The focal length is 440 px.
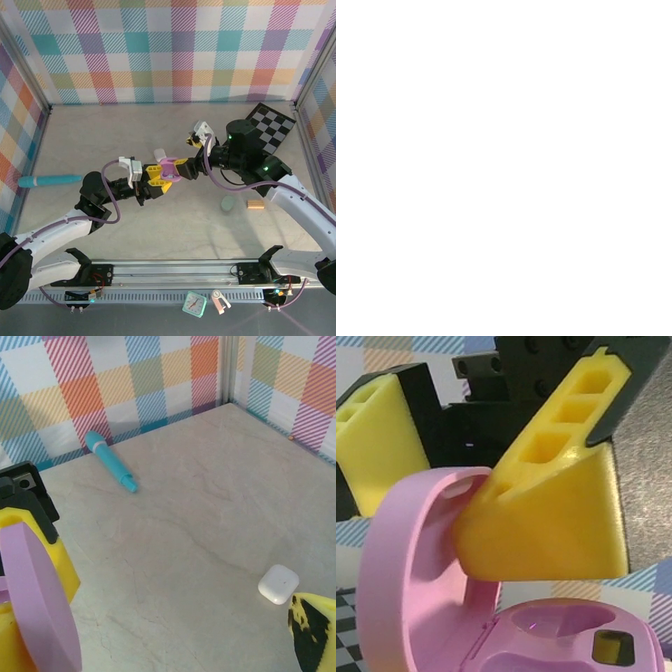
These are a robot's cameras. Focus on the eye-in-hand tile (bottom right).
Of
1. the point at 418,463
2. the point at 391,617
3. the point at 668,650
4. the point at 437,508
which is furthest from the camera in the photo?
the point at 668,650

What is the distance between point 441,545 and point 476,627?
2.2 cm

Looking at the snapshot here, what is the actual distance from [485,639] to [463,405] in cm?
12.9

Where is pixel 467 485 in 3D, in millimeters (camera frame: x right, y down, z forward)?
(-8, -4, 95)

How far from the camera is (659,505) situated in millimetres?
106

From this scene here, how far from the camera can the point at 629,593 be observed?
720 millimetres

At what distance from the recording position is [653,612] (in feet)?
2.339

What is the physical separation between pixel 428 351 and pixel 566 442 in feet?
2.322

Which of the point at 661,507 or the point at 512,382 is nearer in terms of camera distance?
the point at 661,507

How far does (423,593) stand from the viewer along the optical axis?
3.44 inches

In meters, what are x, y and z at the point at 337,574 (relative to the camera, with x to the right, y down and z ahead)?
(-0.322, 0.139, 0.886)

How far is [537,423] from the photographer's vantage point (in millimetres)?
106

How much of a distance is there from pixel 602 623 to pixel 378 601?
5.8cm

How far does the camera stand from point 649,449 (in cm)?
9.9

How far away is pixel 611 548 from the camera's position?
0.314ft

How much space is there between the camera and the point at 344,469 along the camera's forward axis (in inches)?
6.54

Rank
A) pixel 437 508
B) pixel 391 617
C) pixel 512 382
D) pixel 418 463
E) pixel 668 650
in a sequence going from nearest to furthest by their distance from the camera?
pixel 391 617 < pixel 437 508 < pixel 512 382 < pixel 418 463 < pixel 668 650

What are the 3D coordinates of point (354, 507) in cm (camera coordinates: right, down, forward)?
(-5.5, 0.2, 17.0)

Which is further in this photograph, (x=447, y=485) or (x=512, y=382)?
(x=512, y=382)

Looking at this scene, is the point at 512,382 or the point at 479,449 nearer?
the point at 512,382

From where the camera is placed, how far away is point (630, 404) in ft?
0.305

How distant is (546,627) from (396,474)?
10.3 centimetres
